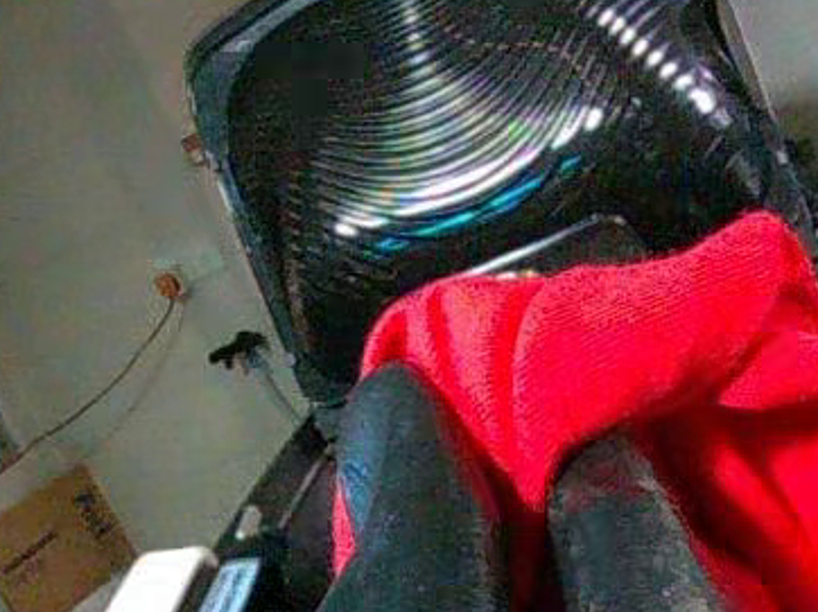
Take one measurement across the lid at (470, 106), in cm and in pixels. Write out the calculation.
Physical size ≈ 45.7 cm
Endpoints: (226, 198), (715, 16)
Size in pixels = √((715 − 226)² + (198 − 16)²) = 522 px
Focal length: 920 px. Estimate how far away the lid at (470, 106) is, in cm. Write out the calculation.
Distance from the camera = focal length × physical size / size in pixels = 920 × 45.7 / 522 = 80.5 cm
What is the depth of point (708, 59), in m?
0.713
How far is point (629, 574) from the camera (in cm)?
6.7
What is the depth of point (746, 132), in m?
0.707
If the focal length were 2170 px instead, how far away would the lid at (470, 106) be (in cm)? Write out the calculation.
Distance from the camera = focal length × physical size / size in pixels = 2170 × 45.7 / 522 = 190.0 cm
